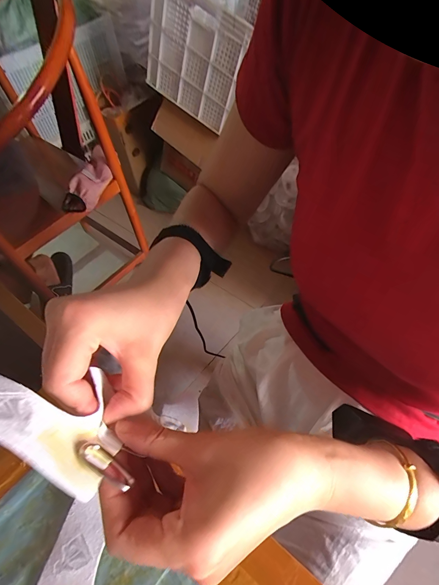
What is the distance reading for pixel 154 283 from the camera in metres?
0.212

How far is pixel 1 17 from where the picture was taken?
3.569ft

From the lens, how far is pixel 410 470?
0.166 metres

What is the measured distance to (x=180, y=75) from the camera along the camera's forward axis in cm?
117.2

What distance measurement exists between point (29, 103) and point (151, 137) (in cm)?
108.4

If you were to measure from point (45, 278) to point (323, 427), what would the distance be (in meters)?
1.060

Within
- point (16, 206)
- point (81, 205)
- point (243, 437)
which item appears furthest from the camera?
point (81, 205)

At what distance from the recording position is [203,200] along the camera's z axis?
35.6 centimetres

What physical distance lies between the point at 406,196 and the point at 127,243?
4.119 ft

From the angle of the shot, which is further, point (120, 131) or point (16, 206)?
point (120, 131)

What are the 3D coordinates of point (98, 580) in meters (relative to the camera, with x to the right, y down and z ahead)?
(-0.088, 0.209, 0.173)

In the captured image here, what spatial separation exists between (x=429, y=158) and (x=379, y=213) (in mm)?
37

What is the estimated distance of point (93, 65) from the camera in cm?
143.4

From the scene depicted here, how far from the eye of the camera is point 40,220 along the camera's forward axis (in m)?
0.959

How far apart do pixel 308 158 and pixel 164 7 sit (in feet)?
3.836

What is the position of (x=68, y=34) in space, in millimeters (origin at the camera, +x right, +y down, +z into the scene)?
(-334, -546, 750)

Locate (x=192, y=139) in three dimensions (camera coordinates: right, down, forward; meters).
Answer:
(-0.114, -0.594, 1.325)

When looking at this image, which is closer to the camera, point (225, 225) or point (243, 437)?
point (243, 437)

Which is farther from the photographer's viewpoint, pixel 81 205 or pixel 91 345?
pixel 81 205

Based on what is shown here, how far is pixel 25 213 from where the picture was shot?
860mm

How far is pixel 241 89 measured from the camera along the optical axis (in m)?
0.289

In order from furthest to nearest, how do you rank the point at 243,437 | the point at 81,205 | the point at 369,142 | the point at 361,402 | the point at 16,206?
the point at 81,205 > the point at 16,206 > the point at 361,402 > the point at 369,142 > the point at 243,437

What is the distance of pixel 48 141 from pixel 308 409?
1.575 meters
